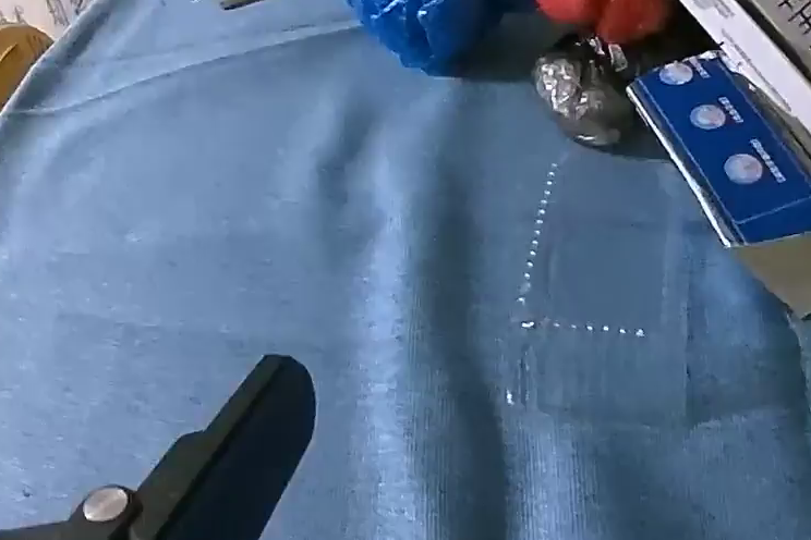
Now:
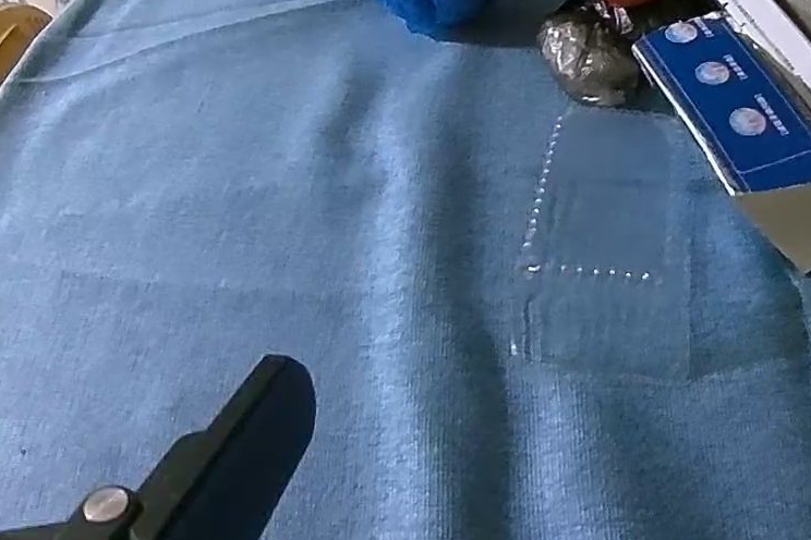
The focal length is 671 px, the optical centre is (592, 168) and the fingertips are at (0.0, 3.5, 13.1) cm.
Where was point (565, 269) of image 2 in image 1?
[561, 320]
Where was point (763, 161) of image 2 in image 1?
[759, 210]
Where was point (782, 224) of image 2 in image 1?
[778, 271]
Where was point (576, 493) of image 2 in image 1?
out of view
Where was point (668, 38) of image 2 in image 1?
[663, 80]
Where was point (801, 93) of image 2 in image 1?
[799, 135]
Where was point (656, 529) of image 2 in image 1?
out of view
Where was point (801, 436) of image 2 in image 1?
[799, 483]
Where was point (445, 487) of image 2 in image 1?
[442, 538]
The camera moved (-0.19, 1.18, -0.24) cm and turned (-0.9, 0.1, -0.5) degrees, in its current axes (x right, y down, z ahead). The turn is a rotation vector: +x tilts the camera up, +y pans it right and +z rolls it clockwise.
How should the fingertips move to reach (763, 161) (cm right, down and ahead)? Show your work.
Same point in image 1: (759, 210)
Lens distortion: small
Without the rotation = (759, 210) rotated by (0.9, -0.1, 0.5) degrees = (757, 201)
Shift in y = 201 - 161 = 40 px
Pixels from centre = 201 - 168 = 33 px
Depth = (focal length * move down - pixels from centre * move ahead) / shift = (671 * 1.18 - 33 * (-0.24)) / 40 = (791.78 - (-7.92)) / 40 = 799.7 / 40 = 20.0 cm
Right of the camera = (x - centre x) * depth / focal length = (763 - 592) * 20.0 / 671 = 5.1 cm
Down from the camera = (y - centre y) * depth / focal length = (161 - 168) * 20.0 / 671 = -0.2 cm
From the fingertips = (right, down, depth) - fingertips = (5.1, -0.2, 20.0) - (0.0, 3.5, 13.1) = (5.1, -3.7, 6.9) cm
Would the fingertips close on that exact spot? no
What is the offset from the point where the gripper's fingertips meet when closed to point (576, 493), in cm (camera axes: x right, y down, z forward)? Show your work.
Same point in image 1: out of view, so can't triangulate
Estimated depth ≈ 16.6 cm
Right of the camera ≈ -0.4 cm
Down from the camera ≈ 8.8 cm
From the fingertips = (right, down, depth) - fingertips = (-0.4, 8.8, 16.6) - (0.0, 3.5, 13.1) = (-0.4, 5.3, 3.5) cm
Would the fingertips close on that exact spot? no
